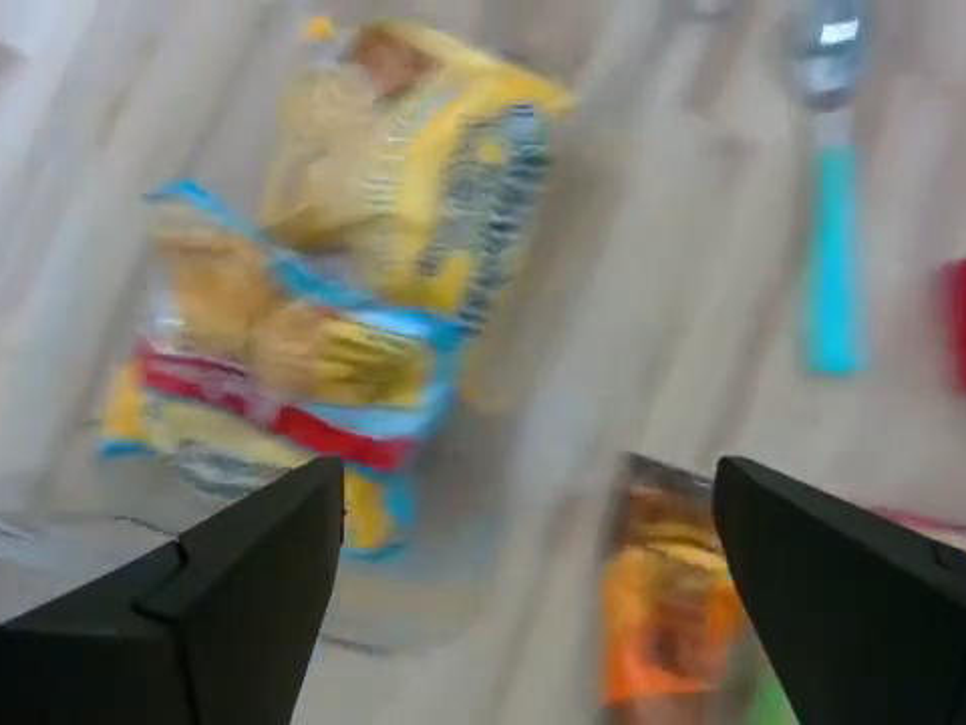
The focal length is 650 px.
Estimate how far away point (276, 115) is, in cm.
28.7
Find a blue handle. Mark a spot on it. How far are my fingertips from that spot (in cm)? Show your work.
Where the fingertips would meet: pixel (535, 482), depth ~ 11.0 cm
Blue handle: pixel (834, 305), depth ~ 30.3 cm
Forward = object depth - fingertip depth = 30.3 - 11.0 = 19.3 cm
Right of the fingertips ~ 15.8 cm
Down from the fingertips ~ -4.9 cm
Distance = sqrt(forward**2 + right**2 + down**2) = sqrt(19.3**2 + 15.8**2 + (-4.9)**2) = 25.4 cm
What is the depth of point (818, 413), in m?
0.310
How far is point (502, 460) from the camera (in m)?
0.289
